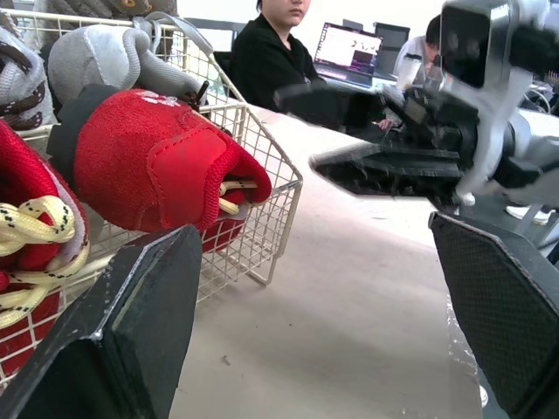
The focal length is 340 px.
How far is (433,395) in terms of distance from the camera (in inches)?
8.98

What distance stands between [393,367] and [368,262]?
0.392 feet

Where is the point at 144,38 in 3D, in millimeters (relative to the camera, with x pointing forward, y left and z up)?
(203, 81, 100)

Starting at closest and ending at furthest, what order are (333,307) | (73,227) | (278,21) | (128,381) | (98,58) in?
(128,381)
(73,227)
(98,58)
(333,307)
(278,21)

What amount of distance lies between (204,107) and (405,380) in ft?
0.763

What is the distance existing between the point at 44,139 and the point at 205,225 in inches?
3.63

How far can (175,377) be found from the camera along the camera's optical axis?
7.5 cm

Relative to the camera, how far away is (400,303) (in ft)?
0.988

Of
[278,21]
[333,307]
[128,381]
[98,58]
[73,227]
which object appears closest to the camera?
[128,381]

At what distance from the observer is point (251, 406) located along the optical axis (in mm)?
200

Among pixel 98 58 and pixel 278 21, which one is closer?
pixel 98 58

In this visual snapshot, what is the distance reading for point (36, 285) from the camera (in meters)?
0.135

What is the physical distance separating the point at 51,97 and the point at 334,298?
24.3cm

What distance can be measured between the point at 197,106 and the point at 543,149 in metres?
0.228

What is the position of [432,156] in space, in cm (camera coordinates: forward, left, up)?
(19.7, -8.6, 2.9)

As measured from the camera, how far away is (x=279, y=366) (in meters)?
0.227

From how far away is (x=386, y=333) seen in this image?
0.269 meters

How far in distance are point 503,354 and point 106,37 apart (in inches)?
8.52

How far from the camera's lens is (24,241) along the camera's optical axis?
0.112m

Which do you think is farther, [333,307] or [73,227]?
[333,307]

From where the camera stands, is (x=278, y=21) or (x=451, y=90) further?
(x=278, y=21)

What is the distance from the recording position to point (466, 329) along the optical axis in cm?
8.2

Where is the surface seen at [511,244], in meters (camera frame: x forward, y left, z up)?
(0.071, -0.047, -0.008)
